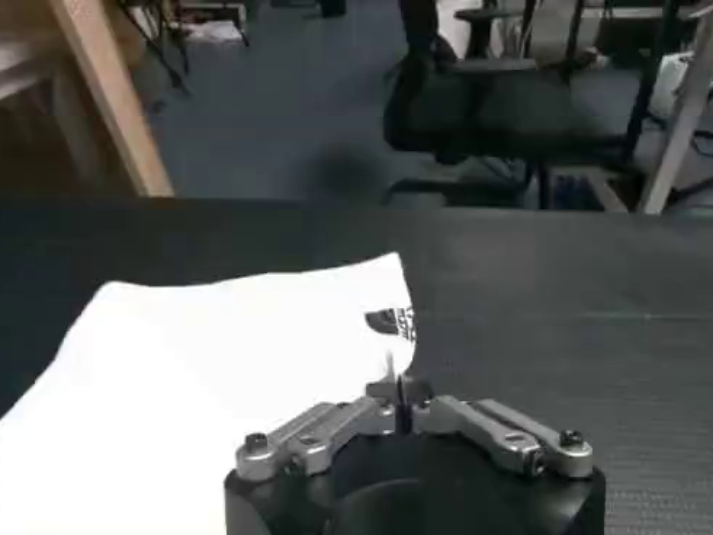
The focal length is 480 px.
The camera's distance to the surface at <482, 297> comes out to 10.1 in.
In this image, the depth of the surface at <536, 365> is roughly 8.6 in.
Along the camera's viewing axis, the surface at <19, 468> is 7.7 in out.
